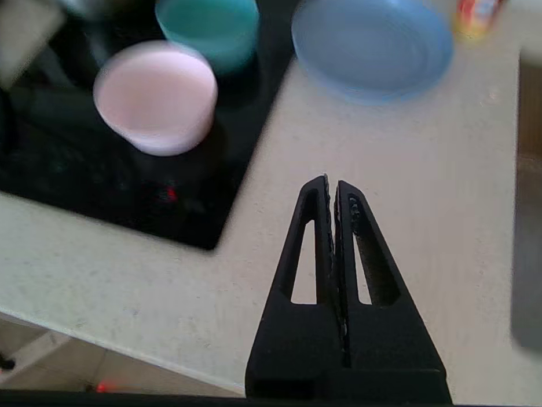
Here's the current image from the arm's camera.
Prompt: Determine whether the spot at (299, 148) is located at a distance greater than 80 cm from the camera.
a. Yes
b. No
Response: b

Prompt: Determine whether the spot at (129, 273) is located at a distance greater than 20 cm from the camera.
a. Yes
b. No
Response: a

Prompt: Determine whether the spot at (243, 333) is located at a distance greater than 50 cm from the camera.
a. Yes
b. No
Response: b

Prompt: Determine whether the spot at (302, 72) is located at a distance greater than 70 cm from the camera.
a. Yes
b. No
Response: b

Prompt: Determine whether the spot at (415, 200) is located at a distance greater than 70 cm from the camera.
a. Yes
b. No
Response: b

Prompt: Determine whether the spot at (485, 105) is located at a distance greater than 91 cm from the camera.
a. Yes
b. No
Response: b

